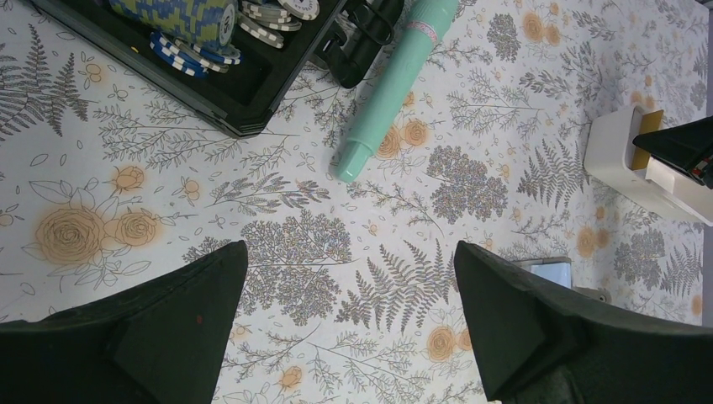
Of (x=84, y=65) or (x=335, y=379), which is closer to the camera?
(x=84, y=65)

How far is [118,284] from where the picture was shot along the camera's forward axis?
274 mm

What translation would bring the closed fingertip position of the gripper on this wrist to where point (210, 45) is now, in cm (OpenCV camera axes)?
(-9.5, -12.4, 8.7)

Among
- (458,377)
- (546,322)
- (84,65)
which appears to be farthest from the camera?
(458,377)

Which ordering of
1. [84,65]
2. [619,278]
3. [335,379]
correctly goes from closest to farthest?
1. [84,65]
2. [335,379]
3. [619,278]

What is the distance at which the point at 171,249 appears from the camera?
290mm

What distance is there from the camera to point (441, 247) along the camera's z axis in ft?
1.348

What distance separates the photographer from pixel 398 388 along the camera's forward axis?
1.261 feet

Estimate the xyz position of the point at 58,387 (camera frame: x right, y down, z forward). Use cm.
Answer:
(-4.8, 2.9, 5.7)

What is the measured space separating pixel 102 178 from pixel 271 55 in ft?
0.518

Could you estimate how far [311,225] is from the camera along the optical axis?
342 millimetres

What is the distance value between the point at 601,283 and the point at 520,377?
1.863ft

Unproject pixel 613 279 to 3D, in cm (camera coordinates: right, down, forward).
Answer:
(40.0, 11.6, 56.1)

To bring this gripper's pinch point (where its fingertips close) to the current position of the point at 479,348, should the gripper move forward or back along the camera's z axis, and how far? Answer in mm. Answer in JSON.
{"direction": "back", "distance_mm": 28}

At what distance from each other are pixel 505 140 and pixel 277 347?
36.0cm

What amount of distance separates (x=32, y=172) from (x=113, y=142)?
0.054 meters

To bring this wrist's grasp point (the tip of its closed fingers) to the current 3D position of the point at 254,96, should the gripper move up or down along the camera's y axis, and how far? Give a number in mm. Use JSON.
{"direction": "up", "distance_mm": 101}

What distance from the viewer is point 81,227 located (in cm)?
26.4

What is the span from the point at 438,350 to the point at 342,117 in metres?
0.277

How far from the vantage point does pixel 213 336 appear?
0.369 feet

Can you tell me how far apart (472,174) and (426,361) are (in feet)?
0.726

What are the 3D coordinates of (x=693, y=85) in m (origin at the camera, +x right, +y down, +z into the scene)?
(0.634, -0.228, 0.679)

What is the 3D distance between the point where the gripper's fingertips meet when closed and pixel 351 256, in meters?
0.214

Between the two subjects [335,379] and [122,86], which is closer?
[122,86]

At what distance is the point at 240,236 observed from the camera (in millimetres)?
314

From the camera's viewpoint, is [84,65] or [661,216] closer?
[84,65]

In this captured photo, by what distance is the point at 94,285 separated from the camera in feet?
0.877
